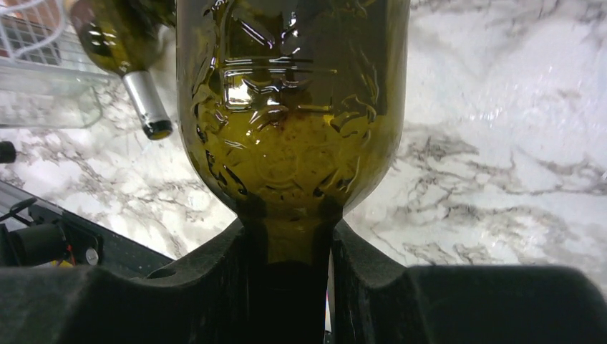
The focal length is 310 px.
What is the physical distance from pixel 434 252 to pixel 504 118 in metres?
0.121

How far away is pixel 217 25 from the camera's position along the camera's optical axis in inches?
3.38

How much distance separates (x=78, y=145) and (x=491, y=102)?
543 millimetres

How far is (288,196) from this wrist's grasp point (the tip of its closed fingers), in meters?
0.058

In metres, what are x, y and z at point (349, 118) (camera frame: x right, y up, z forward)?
(0.012, 0.015, 0.084)

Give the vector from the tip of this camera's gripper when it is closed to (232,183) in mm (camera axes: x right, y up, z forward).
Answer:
(-17, 16, -55)

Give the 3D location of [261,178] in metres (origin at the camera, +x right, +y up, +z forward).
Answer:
(-0.013, -0.001, 0.091)

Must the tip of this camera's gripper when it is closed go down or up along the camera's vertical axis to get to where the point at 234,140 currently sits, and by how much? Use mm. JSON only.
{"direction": "up", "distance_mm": 29}

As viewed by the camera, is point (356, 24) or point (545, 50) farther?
point (545, 50)

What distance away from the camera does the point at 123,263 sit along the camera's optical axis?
0.460 metres

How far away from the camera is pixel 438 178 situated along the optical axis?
25.8 cm

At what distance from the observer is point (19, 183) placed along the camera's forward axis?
1.853 feet

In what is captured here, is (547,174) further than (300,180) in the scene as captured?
Yes

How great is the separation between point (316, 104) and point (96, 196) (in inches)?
19.83

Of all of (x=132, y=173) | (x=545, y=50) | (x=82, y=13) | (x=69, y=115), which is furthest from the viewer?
(x=69, y=115)

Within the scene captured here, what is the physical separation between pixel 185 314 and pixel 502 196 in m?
0.254

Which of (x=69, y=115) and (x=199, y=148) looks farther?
(x=69, y=115)

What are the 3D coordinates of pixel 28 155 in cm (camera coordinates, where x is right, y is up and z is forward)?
(-48.8, 3.2, 54.0)

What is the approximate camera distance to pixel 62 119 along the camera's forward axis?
0.468 metres

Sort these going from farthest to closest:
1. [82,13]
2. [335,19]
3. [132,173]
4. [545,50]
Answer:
[132,173]
[82,13]
[545,50]
[335,19]

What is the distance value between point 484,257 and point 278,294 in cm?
21.1

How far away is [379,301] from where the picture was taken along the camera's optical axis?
0.047 meters

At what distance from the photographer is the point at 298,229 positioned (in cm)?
10.1

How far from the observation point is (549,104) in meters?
0.220

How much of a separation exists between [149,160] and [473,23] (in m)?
0.388

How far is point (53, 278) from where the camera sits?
0.112ft

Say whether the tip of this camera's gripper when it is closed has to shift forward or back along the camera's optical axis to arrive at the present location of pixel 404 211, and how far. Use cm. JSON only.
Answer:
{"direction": "forward", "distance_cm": 12.4}
